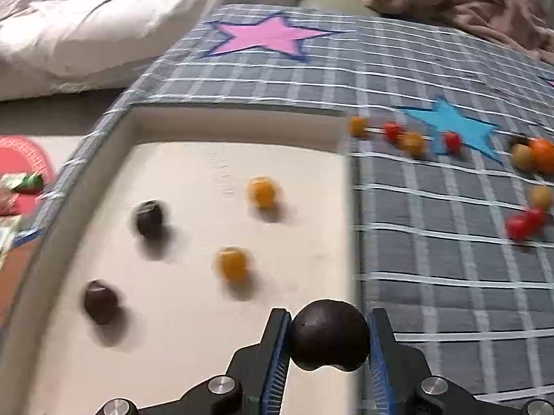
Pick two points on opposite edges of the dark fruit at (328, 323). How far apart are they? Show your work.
Physical size ≈ 2.2 cm
Opposite edges: (328, 365), (329, 299)
Size in the image = sqrt((329 - 328)^2 + (365 - 299)^2) = 66 px
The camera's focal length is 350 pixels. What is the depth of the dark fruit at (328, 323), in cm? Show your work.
Distance from the camera = focal length * physical size / size in the image = 350 * 2.2 / 66 = 11.7 cm
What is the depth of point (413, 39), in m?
0.543
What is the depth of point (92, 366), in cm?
16.4
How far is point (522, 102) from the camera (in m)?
0.449
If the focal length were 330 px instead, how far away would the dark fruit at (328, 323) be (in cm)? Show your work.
Distance from the camera = focal length * physical size / size in the image = 330 * 2.2 / 66 = 11.0 cm
